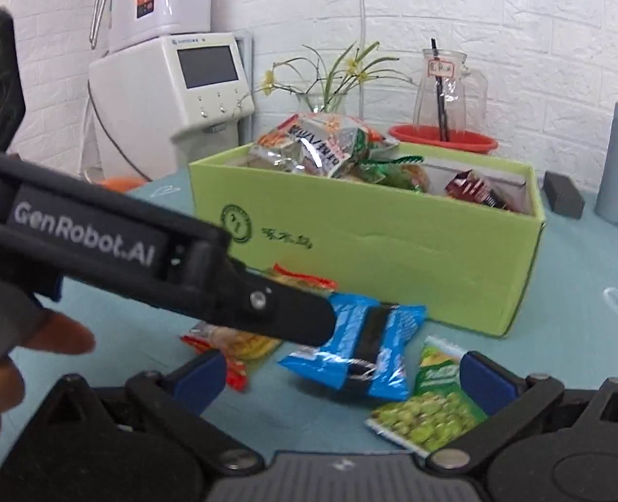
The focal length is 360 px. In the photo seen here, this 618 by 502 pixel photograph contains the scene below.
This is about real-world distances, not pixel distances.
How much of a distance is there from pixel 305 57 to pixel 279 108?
14.4 cm

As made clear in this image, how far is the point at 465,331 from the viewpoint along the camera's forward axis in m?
0.231

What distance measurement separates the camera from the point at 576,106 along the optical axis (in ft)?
1.568

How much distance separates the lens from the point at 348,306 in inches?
9.11

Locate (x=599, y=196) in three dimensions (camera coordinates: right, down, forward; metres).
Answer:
(0.444, -0.090, 0.421)

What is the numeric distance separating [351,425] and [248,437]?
55 mm

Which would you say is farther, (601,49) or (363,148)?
(601,49)

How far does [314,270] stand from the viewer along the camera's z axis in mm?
278

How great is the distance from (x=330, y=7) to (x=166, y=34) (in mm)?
363

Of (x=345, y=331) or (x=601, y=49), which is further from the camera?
(x=601, y=49)

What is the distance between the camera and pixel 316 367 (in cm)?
18.2

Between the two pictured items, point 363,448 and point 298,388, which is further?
point 298,388

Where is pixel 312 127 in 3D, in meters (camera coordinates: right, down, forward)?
(0.002, -0.114, 0.321)

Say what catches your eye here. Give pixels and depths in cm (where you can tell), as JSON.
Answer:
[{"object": "cracker pack", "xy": [243, 346], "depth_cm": 21.3}, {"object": "blue pack", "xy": [359, 356], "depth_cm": 18.5}, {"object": "red bowl", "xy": [447, 140]}, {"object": "glass pitcher", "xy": [447, 93]}]

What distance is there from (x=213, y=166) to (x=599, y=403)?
0.958 ft

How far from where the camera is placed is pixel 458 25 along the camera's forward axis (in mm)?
538

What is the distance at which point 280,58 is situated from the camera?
30.32 inches

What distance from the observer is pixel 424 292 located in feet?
0.773
